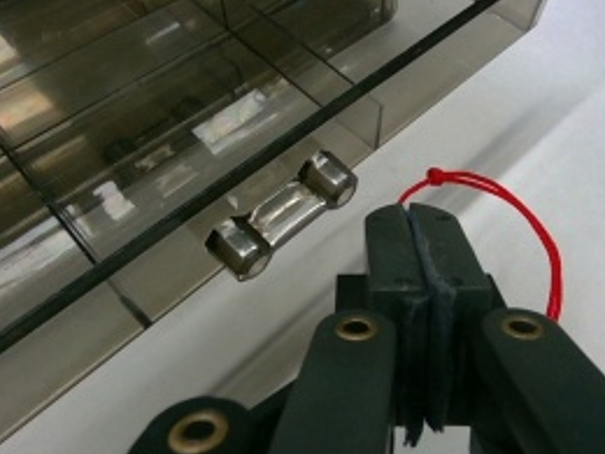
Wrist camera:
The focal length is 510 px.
**How much farther from the viewer is point (517, 189) than point (45, 338), in meters? Return JSON.**
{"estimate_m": 0.079}

**What depth would a depth sensor at the camera report for point (466, 399), in meters? Return JSON.**
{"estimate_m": 0.077}

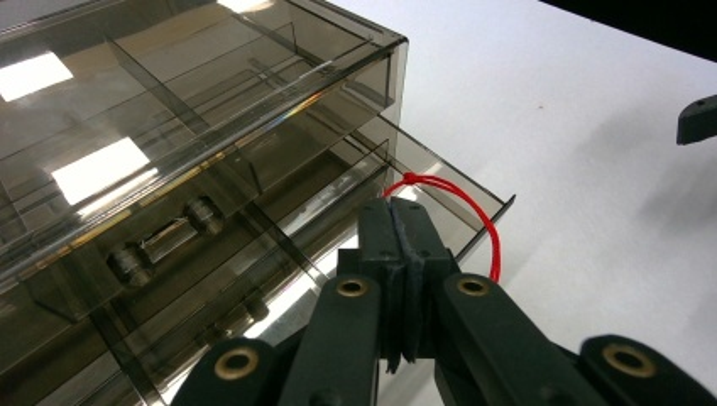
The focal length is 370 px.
**What depth would a depth sensor at the camera report for point (300, 53), in meters? Return JSON.**
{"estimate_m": 0.186}

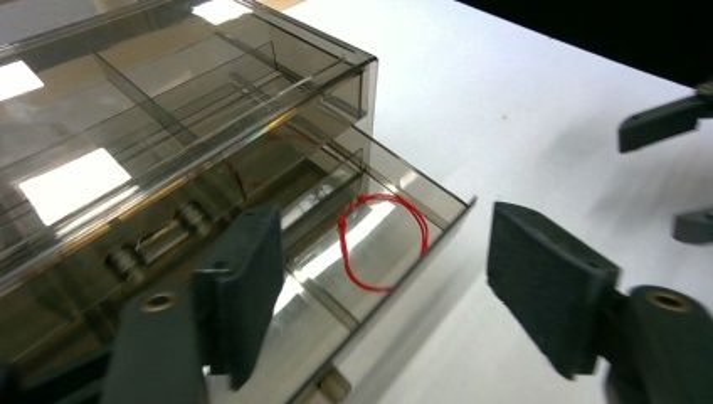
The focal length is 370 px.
**What depth would a depth sensor at the camera report for point (510, 56), in meters? Return JSON.**
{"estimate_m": 0.373}

